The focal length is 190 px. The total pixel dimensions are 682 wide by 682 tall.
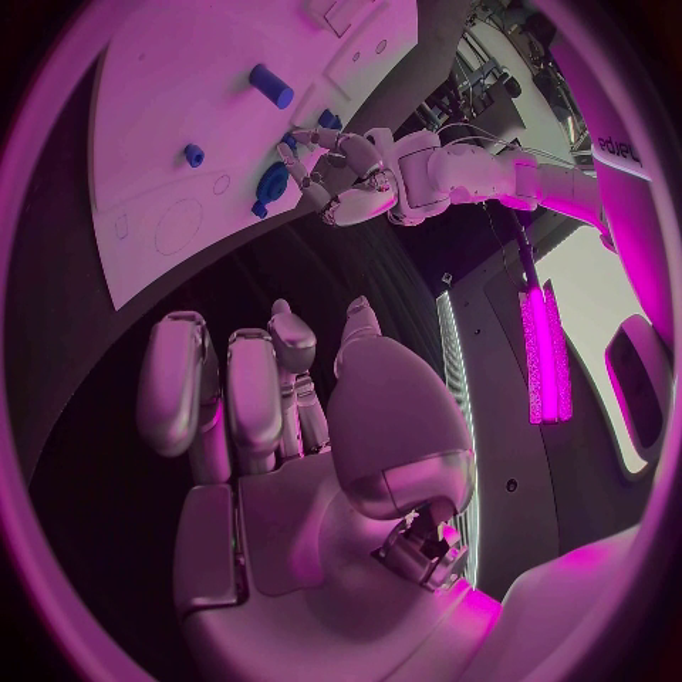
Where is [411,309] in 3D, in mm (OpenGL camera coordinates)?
(745, 252, -1797)

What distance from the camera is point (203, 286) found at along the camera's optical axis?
0.29 metres

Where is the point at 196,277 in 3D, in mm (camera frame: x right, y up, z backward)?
(-246, 89, -278)

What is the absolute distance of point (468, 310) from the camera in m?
2.38

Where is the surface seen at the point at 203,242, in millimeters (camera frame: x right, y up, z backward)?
(-186, 111, -217)

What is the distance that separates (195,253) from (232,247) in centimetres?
12.6

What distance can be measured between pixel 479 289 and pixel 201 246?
3.23 m

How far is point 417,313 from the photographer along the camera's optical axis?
75.38 inches

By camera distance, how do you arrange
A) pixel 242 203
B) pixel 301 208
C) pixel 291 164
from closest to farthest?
pixel 291 164
pixel 242 203
pixel 301 208

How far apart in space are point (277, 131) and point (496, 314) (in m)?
2.75

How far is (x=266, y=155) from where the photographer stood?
0.20 meters

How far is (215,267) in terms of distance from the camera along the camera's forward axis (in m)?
0.32

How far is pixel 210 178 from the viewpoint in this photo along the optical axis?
0.488ft

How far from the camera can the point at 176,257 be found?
18.4cm

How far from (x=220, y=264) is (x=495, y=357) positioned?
96.75 inches

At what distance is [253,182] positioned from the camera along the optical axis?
219 mm

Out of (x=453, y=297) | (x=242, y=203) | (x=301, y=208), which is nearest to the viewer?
(x=242, y=203)

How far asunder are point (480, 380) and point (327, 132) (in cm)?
230.0

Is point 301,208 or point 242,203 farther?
point 301,208

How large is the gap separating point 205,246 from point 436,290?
3.52 metres

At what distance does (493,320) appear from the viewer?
76.19 inches

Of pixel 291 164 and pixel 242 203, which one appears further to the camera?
pixel 242 203
